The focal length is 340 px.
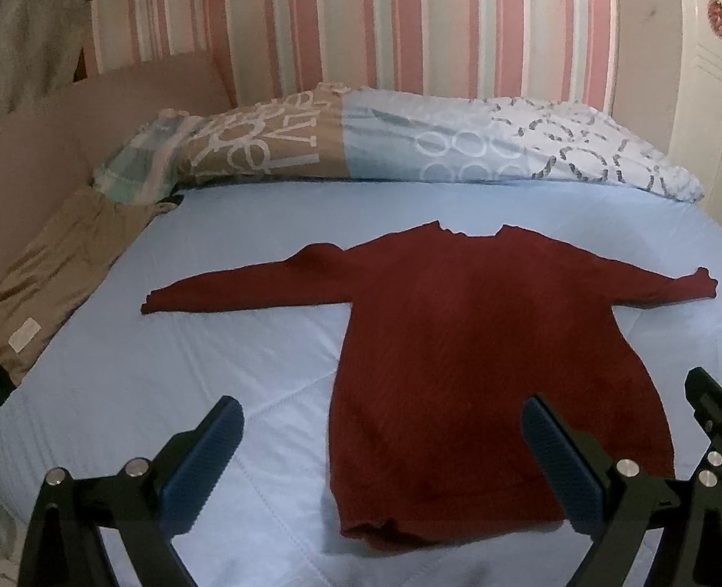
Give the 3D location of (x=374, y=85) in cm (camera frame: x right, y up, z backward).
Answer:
(5.7, 109.6, -154.2)

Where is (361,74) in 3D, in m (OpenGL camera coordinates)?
(-0.011, 1.147, -1.508)

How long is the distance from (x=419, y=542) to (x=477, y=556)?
5.6 centimetres

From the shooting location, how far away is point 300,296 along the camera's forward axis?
0.517 meters

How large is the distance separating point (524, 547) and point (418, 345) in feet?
0.901

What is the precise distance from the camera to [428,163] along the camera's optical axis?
0.820 meters

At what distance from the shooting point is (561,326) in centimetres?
41.9

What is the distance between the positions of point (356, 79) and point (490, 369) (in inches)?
66.41

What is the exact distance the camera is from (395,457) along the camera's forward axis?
11.98 inches

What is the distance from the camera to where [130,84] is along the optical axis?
978mm

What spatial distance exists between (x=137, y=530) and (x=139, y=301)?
0.630 m

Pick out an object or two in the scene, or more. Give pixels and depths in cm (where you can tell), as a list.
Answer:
- brown folded cloth (50, 288)
- light blue bed sheet (215, 353): 44.2 cm
- dark red knit sweater (467, 353): 40.3 cm

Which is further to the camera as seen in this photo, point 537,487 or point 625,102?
point 625,102

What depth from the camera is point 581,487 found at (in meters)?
0.062

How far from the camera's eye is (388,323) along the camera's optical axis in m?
0.456

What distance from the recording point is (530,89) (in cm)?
139.2

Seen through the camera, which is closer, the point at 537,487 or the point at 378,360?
the point at 537,487

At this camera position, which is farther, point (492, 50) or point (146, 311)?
point (492, 50)
